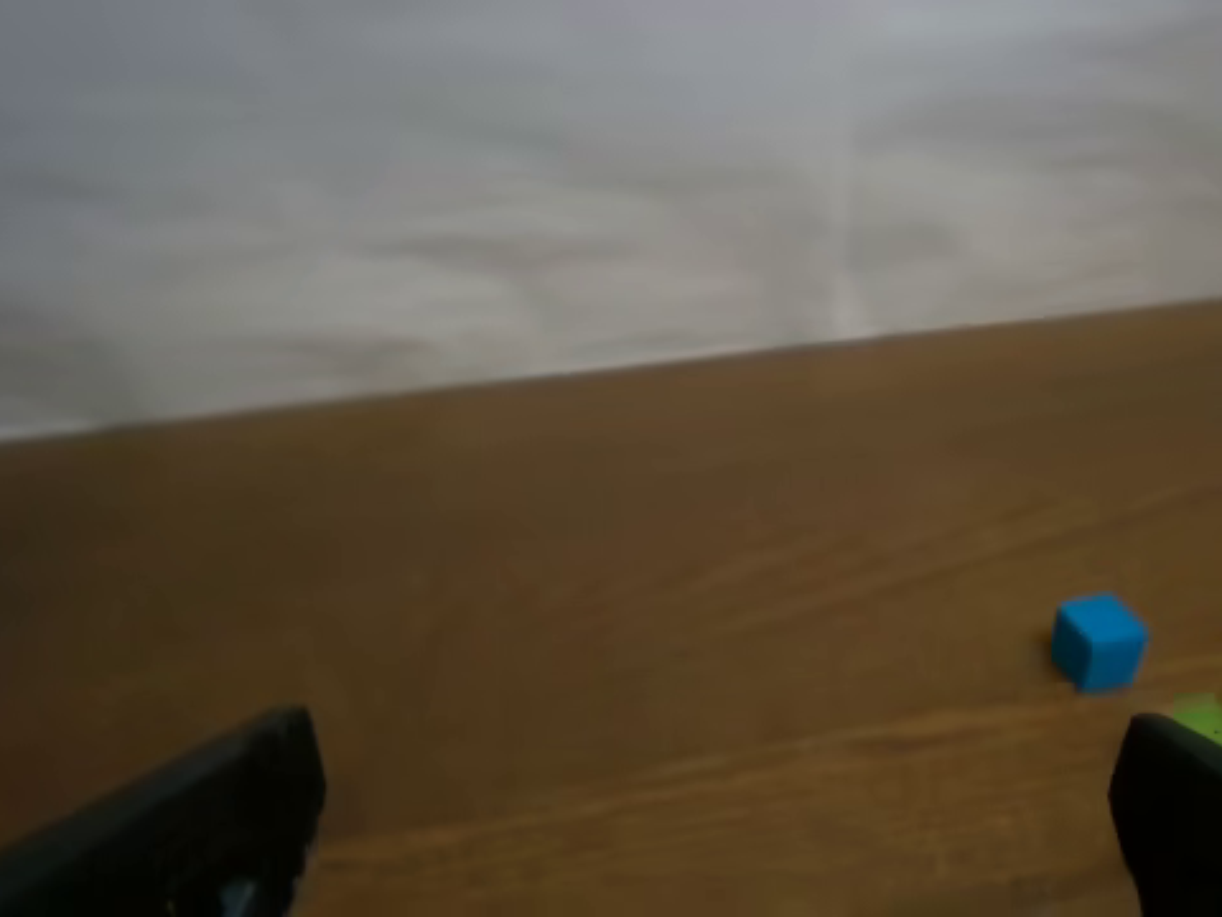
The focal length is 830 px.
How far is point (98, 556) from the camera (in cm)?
44.5
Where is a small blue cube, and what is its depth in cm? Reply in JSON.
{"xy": [1101, 638], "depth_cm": 33.3}
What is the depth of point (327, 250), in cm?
55.6
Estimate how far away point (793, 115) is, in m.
0.583
